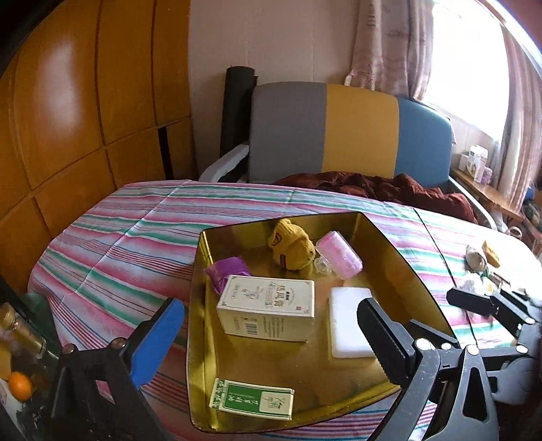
shallower of the spot at pixel <316, 353> and the spot at pixel <274, 271> - the spot at pixel <316, 353>
distance between the spot at pixel <316, 353> and the spot at pixel <241, 68> - 51.2 inches
depth at the spot at pixel <319, 144> - 36.4 inches
farther from lens, the spot at pixel <329, 242> or the spot at pixel <208, 148> - the spot at pixel <208, 148>
shallower of the spot at pixel <241, 68> and the spot at pixel <373, 218> - the spot at pixel <373, 218>
